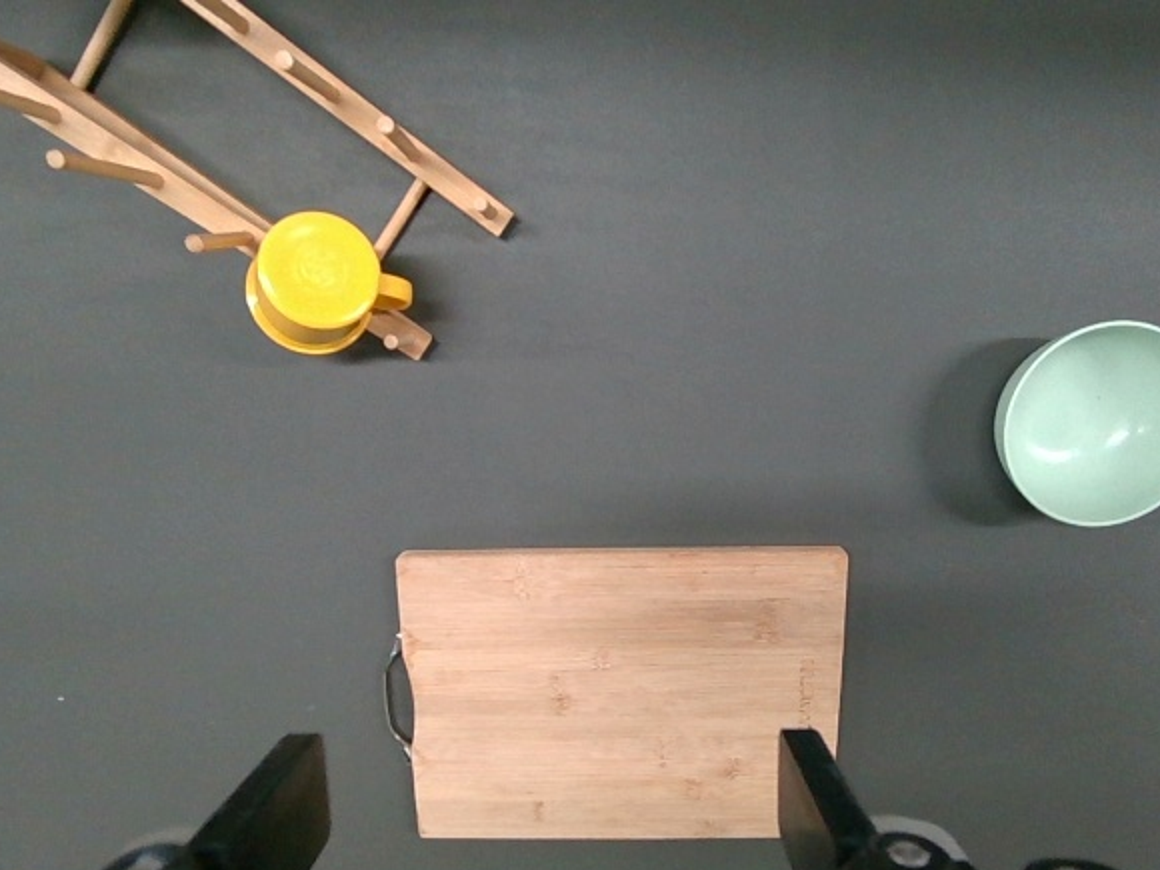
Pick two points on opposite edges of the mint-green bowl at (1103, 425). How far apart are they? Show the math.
Physical span ≈ 12.9 cm
Edges: (1068, 336), (1146, 513)
Span in the image = √((1146 - 1068)² + (513 - 336)²) = 193 px
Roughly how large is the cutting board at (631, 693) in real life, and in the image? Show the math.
Physical span ≈ 32.5 cm
Edges: (413, 693), (839, 693)
Span in the image = 839 - 413 = 426 px
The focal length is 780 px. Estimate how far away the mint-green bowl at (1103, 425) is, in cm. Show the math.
Depth = focal length × physical span / span in the image = 780 × 12.9 / 193 = 52.1 cm
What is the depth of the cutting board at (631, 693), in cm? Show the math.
Depth = focal length × physical span / span in the image = 780 × 32.5 / 426 = 59.5 cm
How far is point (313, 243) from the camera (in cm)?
43.2
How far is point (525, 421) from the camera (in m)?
0.557
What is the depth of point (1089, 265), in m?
0.527
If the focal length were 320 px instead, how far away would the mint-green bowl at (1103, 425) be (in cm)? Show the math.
Depth = focal length × physical span / span in the image = 320 × 12.9 / 193 = 21.4 cm
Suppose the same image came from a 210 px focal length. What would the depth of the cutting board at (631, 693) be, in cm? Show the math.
Depth = focal length × physical span / span in the image = 210 × 32.5 / 426 = 16.0 cm
